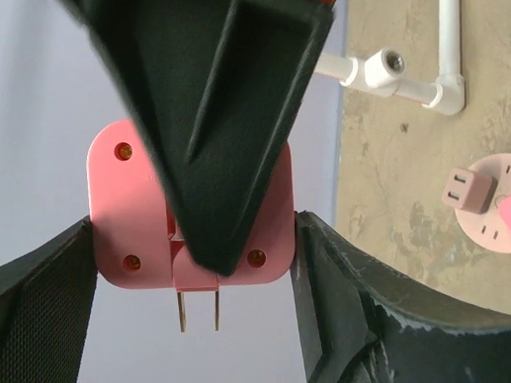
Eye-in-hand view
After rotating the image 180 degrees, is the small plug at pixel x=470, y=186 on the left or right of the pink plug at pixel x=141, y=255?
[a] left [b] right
[a] left
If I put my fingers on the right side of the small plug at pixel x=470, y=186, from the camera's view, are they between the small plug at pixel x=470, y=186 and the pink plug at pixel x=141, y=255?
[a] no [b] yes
[a] no
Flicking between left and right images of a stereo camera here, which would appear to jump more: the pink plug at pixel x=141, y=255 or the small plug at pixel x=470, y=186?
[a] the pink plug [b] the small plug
[a] the pink plug
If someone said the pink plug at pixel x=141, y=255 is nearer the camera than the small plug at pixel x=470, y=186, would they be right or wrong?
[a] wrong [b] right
[b] right
